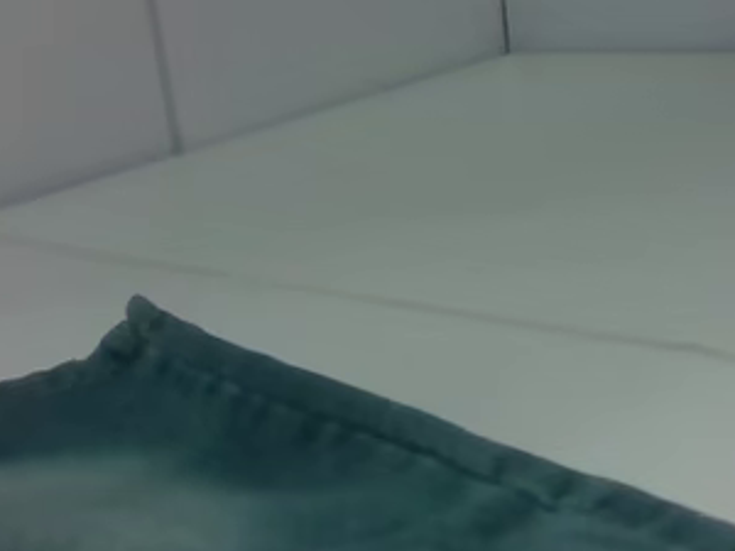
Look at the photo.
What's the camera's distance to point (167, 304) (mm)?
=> It's roughly 722 millimetres from the lens.
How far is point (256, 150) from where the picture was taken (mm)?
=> The camera is 1094 millimetres from point (256, 150).
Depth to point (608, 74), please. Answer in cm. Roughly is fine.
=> Depth: 121 centimetres.
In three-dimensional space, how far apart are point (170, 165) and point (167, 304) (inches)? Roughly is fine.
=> It's about 14 inches.
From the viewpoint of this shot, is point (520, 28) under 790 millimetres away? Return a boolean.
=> False
